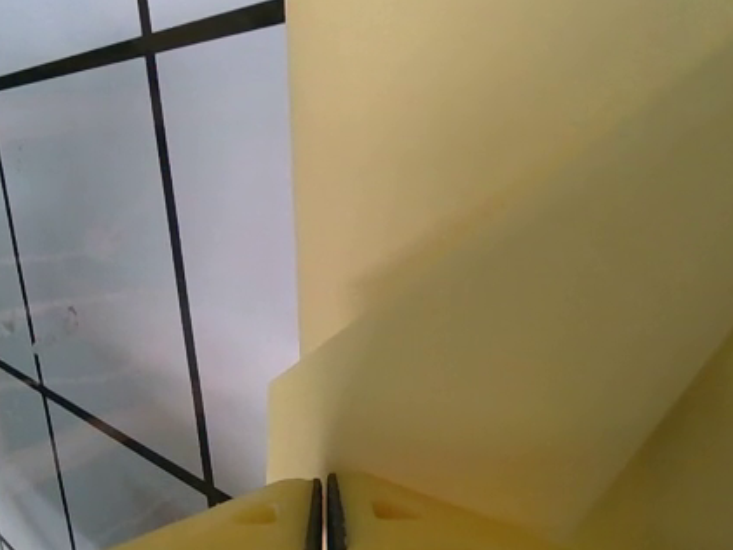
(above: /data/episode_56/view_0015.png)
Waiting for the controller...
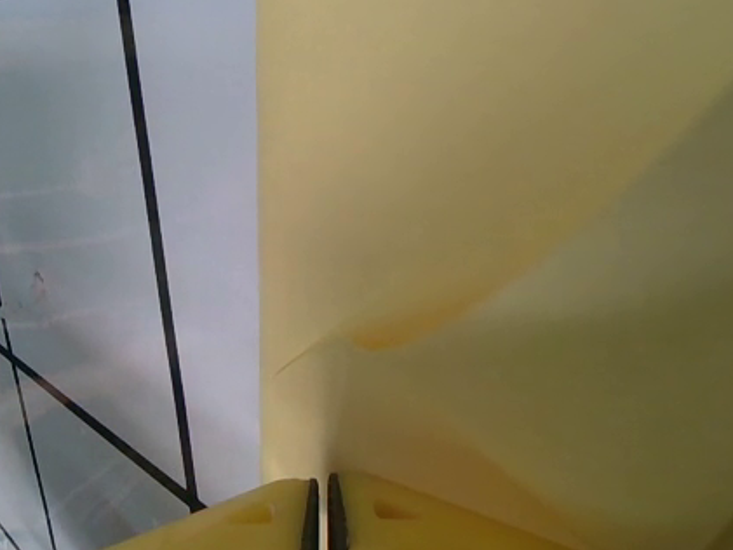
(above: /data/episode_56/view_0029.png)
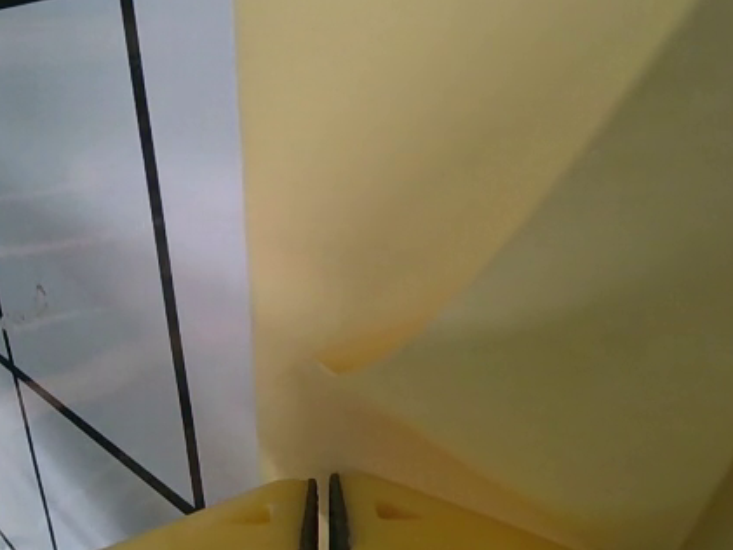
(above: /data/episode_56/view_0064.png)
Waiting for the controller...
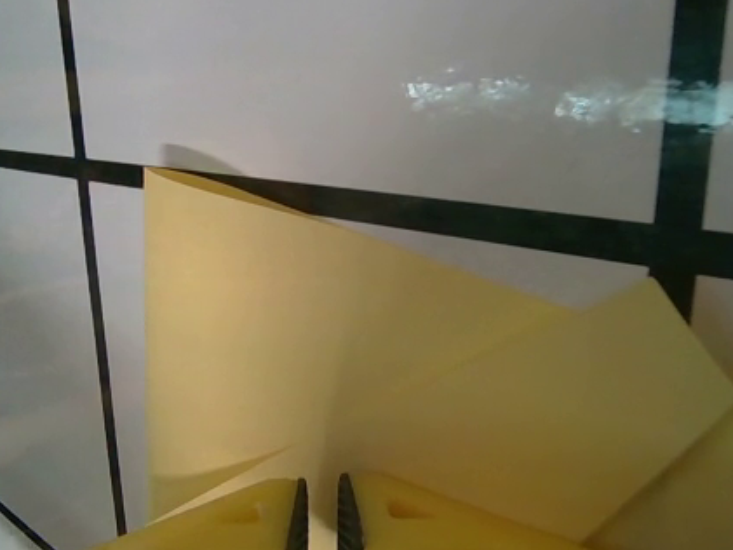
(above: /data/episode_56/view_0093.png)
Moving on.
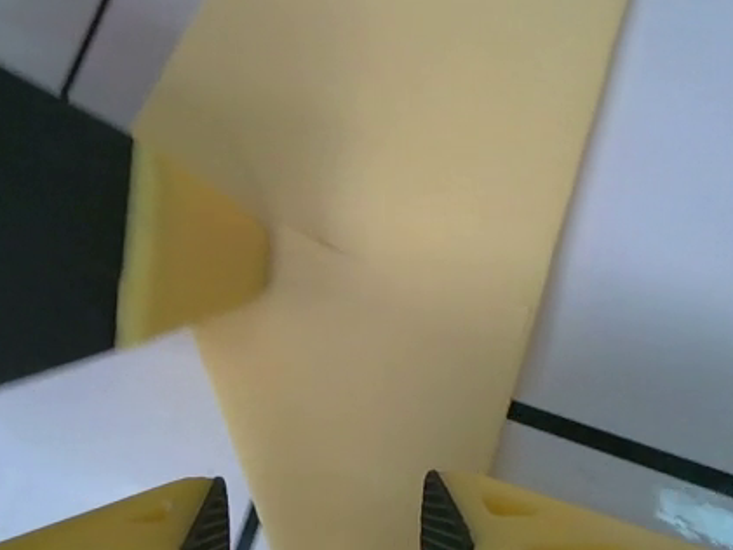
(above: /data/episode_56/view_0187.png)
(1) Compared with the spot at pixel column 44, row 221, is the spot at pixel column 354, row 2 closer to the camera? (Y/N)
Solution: N
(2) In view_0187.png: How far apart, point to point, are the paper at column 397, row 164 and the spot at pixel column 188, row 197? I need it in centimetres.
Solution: Best guess: 5.6 centimeters.
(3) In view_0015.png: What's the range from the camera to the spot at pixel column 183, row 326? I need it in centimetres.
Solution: It's roughly 15.0 centimeters from the lens.
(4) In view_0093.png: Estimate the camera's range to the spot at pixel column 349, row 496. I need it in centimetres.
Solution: I'd estimate 8.4 centimeters.
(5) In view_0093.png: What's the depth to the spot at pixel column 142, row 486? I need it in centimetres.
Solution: I'd estimate 13.3 centimeters.
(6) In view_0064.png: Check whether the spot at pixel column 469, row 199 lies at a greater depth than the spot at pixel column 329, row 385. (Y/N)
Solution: N
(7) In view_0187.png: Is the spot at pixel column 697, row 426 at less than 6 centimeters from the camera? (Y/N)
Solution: N
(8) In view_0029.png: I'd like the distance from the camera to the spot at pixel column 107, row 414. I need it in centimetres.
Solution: 15.6 centimeters, roughly.
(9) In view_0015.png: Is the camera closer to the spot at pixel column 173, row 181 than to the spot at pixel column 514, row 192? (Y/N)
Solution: N
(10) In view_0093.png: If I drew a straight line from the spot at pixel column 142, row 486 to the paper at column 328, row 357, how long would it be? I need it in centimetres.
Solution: It comes to 6.5 centimeters.
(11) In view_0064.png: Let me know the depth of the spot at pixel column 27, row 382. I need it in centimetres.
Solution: That's 19.1 centimeters.
